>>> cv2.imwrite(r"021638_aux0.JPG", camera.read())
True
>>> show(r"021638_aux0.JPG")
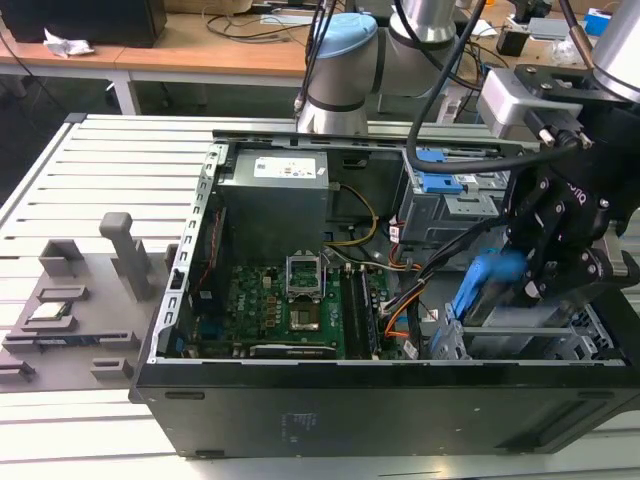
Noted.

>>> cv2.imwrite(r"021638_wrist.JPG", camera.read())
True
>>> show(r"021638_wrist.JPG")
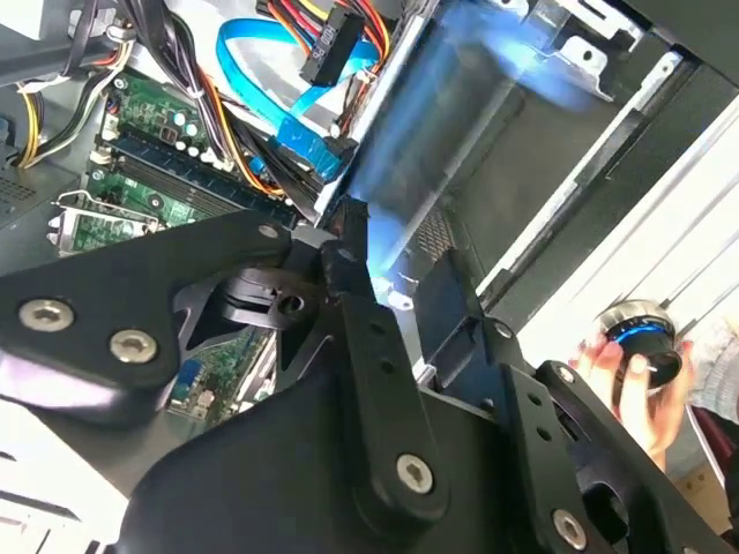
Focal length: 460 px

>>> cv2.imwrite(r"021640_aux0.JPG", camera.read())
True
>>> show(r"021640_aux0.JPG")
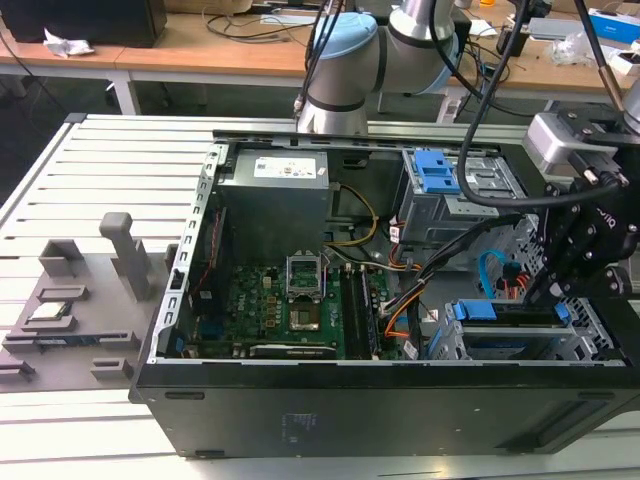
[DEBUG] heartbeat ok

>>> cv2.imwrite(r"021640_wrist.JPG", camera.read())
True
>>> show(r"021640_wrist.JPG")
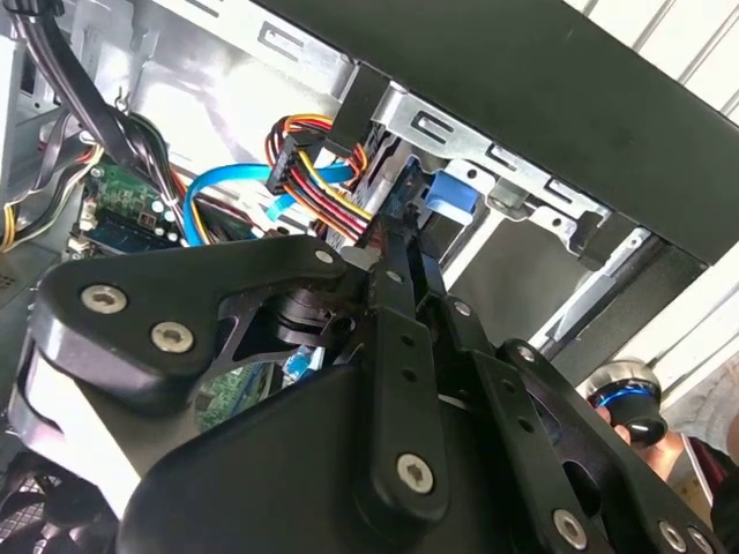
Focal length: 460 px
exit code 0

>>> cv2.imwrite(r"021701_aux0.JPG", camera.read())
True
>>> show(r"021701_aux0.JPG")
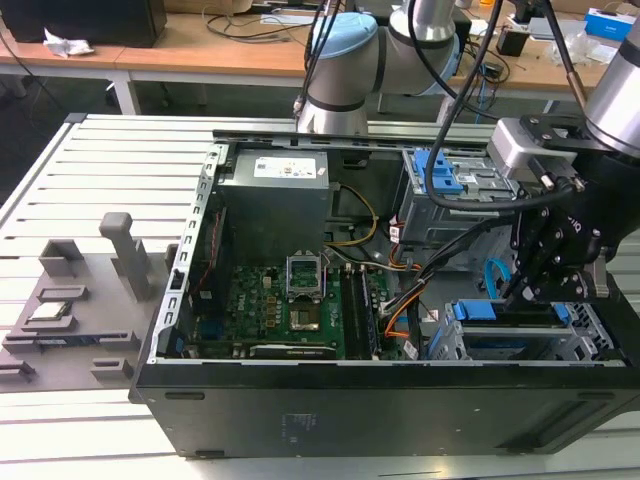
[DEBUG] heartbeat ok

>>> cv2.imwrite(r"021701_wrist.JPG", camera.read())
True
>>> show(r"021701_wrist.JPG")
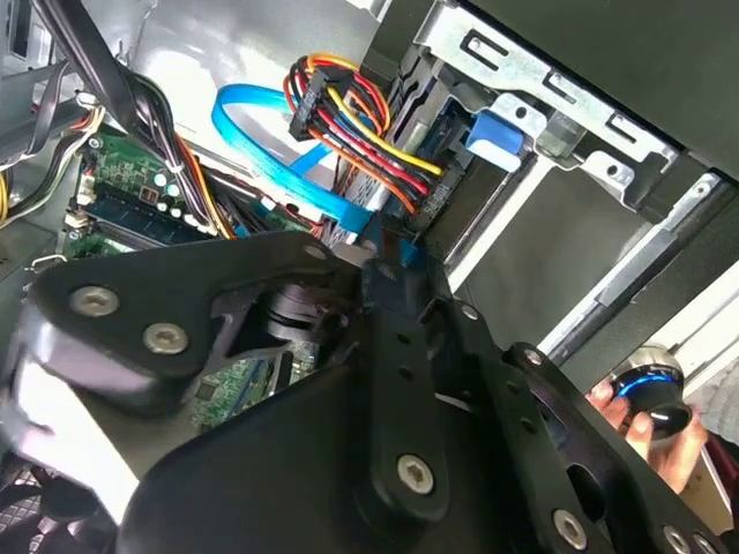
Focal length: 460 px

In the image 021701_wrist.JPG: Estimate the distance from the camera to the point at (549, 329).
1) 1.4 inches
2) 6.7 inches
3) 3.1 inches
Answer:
2) 6.7 inches
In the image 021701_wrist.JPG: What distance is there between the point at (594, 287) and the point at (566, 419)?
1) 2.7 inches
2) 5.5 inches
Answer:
1) 2.7 inches
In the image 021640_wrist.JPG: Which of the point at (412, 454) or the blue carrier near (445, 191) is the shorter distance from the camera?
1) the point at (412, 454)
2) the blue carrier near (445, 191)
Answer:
1) the point at (412, 454)
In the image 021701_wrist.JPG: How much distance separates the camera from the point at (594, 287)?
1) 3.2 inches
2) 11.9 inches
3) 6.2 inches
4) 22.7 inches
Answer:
3) 6.2 inches
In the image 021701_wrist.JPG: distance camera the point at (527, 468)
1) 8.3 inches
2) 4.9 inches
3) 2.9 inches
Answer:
3) 2.9 inches
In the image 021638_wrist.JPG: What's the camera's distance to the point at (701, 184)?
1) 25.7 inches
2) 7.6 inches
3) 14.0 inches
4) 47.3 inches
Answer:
3) 14.0 inches
